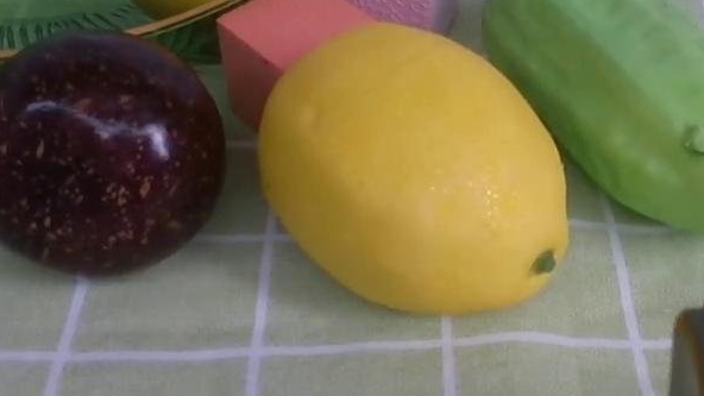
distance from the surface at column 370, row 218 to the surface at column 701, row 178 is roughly 8.8 cm
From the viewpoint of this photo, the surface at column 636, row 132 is 28.6 cm away.
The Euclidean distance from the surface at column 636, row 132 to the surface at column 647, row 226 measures 3.6 cm.
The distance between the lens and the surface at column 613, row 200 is 31.5 cm.
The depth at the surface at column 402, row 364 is 28.0 cm.
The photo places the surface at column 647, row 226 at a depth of 30.9 cm.
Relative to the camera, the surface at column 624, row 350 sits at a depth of 28.0 cm.
